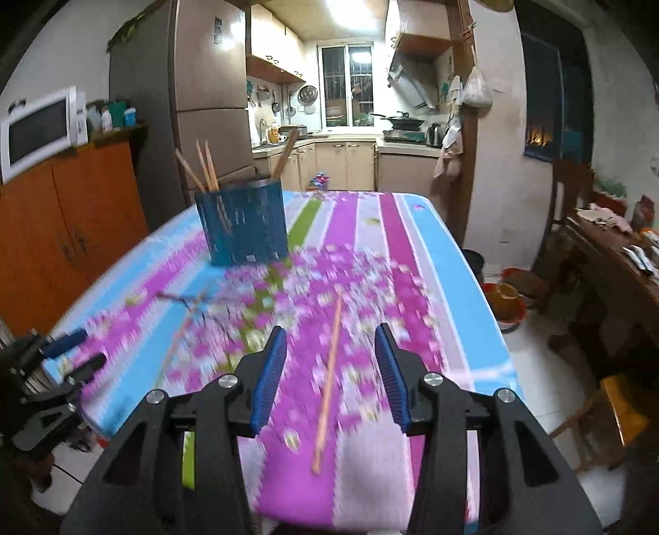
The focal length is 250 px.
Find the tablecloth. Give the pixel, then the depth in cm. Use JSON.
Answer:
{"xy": [419, 231], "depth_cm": 50.9}

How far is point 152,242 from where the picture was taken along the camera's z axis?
1.801 ft

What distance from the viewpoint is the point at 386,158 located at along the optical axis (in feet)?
5.127

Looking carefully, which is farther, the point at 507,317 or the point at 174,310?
the point at 507,317

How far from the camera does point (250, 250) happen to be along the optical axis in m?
0.403

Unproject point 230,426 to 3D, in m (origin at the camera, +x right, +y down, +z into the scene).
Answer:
(-0.030, 0.046, 0.061)

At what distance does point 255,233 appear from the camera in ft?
1.262

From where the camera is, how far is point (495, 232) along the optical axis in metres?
1.420

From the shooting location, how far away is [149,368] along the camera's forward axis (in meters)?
0.235

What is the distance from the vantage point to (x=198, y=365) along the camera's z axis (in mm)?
248

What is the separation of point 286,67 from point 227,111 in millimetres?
1762

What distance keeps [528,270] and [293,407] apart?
202.9 cm

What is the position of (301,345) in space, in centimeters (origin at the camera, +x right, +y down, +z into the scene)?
(-3.4, 8.3, 27.5)

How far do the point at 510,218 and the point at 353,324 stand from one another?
1622 millimetres

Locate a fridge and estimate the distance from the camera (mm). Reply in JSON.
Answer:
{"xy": [206, 82], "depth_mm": 797}

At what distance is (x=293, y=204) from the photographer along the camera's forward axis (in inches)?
26.89

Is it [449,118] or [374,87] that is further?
[374,87]

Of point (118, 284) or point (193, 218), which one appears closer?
point (118, 284)

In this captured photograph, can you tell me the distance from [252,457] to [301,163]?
8.732 feet
